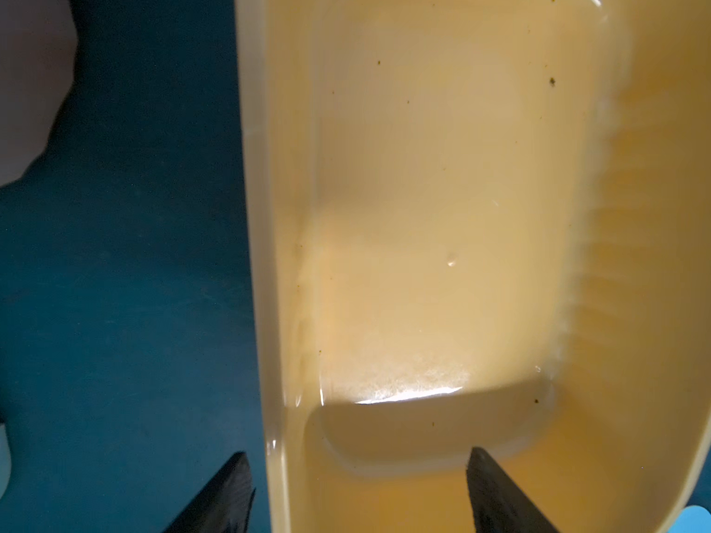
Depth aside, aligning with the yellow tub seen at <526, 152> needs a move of 3.1 inches to the right and 2.7 inches up.
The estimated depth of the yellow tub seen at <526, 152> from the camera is 5.7 inches.
